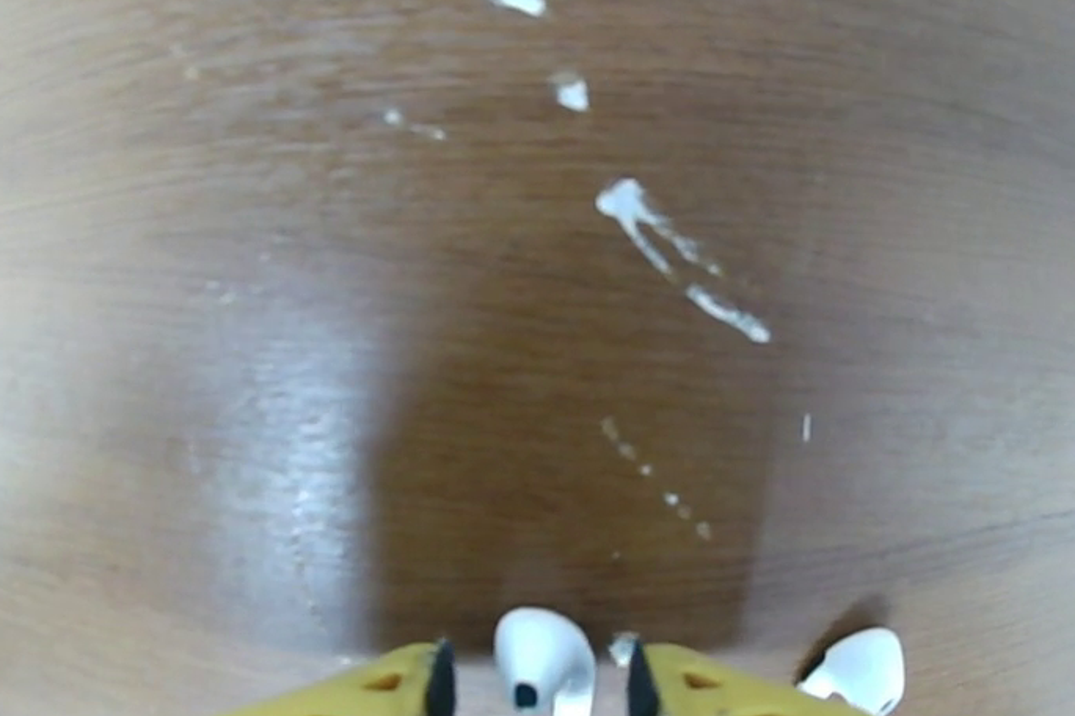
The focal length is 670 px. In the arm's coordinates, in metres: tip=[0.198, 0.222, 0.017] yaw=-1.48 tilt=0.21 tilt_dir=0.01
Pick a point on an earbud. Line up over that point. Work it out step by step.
Earbud: at (542, 655)
Spot straight below the gripper: (568, 661)
Error right in the picture ≈ -0.004 m
Error up in the picture ≈ 0.001 m
Picture right, in the arm's axes = (cos(yaw), sin(yaw)) = (cos(-1.48), sin(-1.48)) = (0.091, -0.996)
Picture up, in the arm's axes = (-sin(yaw), cos(yaw)) = (0.996, 0.091)
Move = error right × picture right + error up × picture up = -0.004 × (0.091, -0.996) + 0.001 × (0.996, 0.091) = (0.001, 0.004) m
New position = tip + move = (0.198, 0.222) + (0.001, 0.004) = (0.199, 0.226) m
Length of the move = √(0.001² + 0.004²) = 0.004 m
Lined up already (within 0.02 m)? 0.004 < 0.02, so yes
